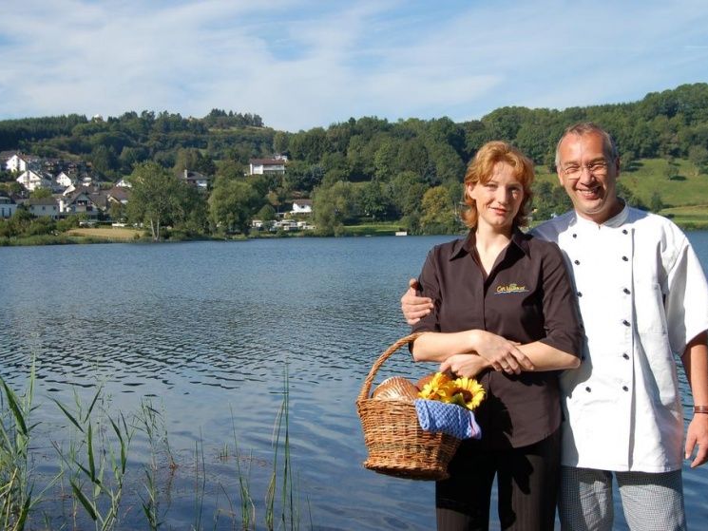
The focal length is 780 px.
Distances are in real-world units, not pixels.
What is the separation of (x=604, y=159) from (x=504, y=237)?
0.58 metres

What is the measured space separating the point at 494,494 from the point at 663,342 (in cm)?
496

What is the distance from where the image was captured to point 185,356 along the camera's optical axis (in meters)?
17.4

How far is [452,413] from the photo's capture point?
329 centimetres

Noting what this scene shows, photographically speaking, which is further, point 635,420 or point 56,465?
point 56,465

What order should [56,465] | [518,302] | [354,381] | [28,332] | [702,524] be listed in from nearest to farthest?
[518,302] < [702,524] < [56,465] < [354,381] < [28,332]

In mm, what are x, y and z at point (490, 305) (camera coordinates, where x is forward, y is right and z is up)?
(3530, 623, -182)

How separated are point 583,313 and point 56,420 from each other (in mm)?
9858

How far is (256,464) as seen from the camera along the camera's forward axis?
9.61 metres

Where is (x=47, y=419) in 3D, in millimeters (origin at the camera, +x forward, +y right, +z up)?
(11651, -4560, -2288)

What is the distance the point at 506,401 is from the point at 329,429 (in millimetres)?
7887

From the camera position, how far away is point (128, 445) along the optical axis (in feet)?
30.3

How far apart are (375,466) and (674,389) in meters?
1.44

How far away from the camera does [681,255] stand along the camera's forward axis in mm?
3548

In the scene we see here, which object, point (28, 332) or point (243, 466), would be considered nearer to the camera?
point (243, 466)

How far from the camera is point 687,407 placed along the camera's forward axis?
11.7 m

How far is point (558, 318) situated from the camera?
3.44 meters

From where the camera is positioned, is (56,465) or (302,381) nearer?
(56,465)

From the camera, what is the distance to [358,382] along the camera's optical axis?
14.5 meters

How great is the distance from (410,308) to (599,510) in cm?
129

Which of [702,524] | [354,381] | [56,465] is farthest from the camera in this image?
[354,381]

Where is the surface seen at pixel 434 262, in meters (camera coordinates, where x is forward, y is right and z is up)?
(3.76, 0.39, 0.01)

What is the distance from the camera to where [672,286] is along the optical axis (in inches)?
141
